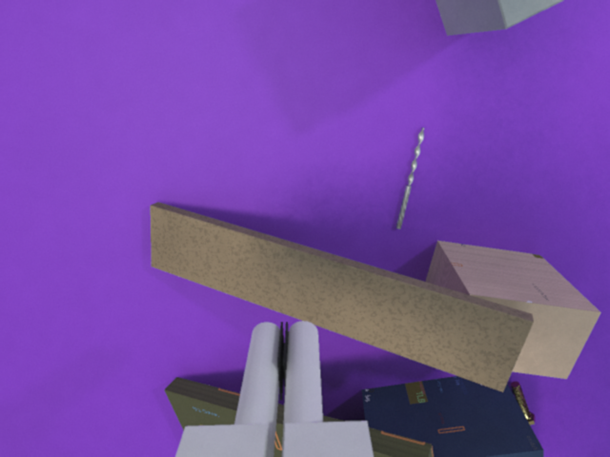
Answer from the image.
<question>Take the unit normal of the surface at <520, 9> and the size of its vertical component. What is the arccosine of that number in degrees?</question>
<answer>0 degrees</answer>
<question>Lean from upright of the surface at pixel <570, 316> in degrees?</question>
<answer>90 degrees</answer>
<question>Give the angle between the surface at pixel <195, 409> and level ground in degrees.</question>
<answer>26 degrees</answer>
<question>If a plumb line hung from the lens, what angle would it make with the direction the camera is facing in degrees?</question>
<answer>24 degrees</answer>
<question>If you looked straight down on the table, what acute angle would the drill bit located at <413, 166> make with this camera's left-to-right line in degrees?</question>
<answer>82 degrees</answer>
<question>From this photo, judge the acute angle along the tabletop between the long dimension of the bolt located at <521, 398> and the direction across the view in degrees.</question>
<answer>65 degrees</answer>
